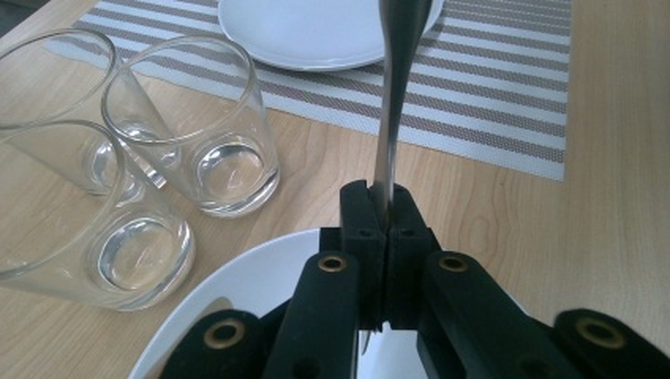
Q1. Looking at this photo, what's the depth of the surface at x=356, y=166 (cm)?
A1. The camera's distance to the surface at x=356, y=166 comes out to 23.3 cm.

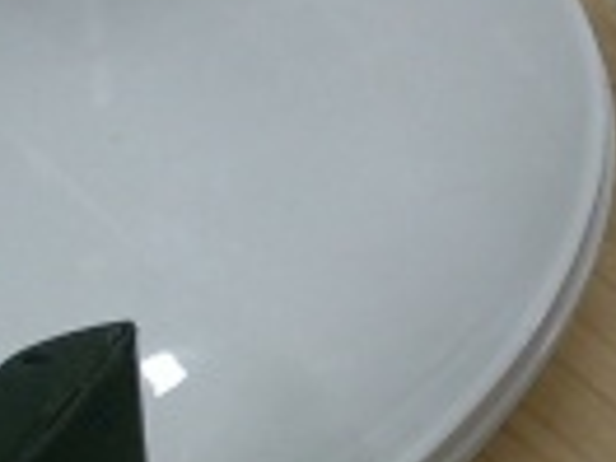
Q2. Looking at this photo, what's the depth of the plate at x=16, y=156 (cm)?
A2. The camera's distance to the plate at x=16, y=156 comes out to 19.9 cm.

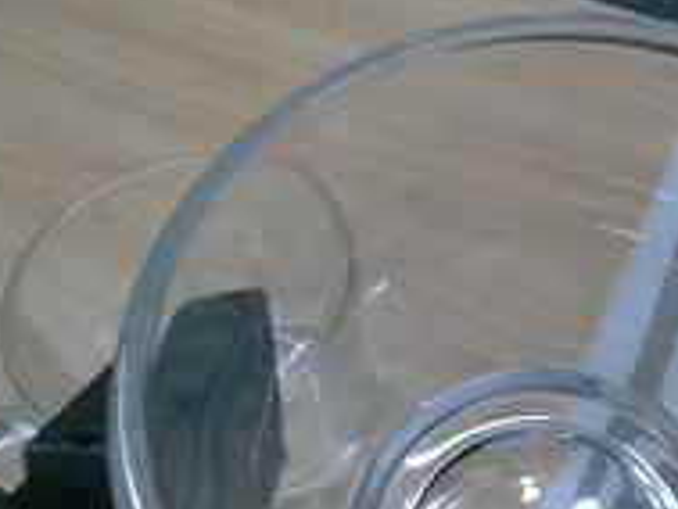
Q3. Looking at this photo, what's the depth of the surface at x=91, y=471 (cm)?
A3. The camera's distance to the surface at x=91, y=471 comes out to 7.0 cm.

